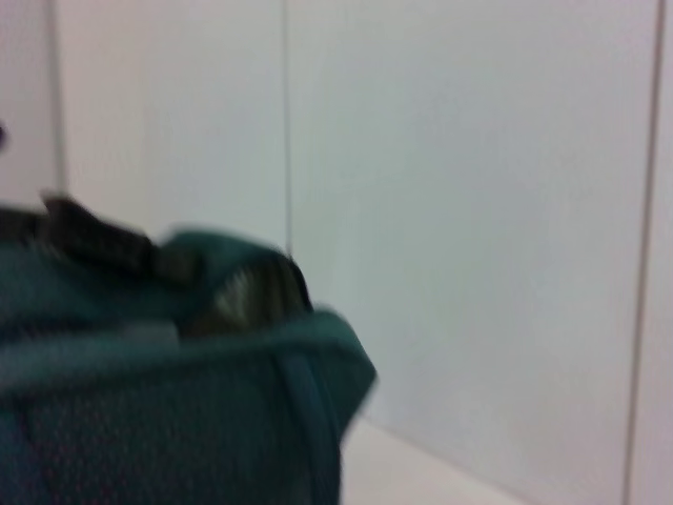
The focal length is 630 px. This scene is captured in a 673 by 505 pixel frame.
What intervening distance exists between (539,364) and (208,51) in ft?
1.61

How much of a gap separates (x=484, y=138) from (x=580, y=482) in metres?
0.24

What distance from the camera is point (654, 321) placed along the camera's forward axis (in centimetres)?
38.1

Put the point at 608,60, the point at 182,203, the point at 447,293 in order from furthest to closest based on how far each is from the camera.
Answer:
1. the point at 182,203
2. the point at 447,293
3. the point at 608,60

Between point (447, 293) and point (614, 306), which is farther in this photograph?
point (447, 293)

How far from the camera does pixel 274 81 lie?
624mm

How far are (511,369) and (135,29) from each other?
65.8cm

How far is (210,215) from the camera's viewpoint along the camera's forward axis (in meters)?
0.76

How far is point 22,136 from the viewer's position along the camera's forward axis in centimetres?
114.3

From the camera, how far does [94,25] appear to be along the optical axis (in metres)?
0.93

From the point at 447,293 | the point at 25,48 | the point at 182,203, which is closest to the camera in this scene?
the point at 447,293

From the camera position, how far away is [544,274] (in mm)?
431

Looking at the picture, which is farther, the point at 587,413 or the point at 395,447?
the point at 395,447

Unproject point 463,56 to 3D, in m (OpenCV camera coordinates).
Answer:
(0.085, -0.141, 0.455)

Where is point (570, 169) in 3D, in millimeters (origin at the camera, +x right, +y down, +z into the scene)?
(144, -54, 407)

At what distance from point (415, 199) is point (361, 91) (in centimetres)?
10.7

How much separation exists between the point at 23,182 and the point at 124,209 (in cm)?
34.1

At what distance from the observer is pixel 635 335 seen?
0.39 metres

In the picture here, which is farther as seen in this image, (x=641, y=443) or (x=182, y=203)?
(x=182, y=203)

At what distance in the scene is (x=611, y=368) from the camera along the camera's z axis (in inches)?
15.90

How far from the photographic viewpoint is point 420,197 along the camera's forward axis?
1.653 ft

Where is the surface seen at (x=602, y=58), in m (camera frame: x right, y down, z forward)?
(0.154, -0.117, 0.383)

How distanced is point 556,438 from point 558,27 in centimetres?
27.0
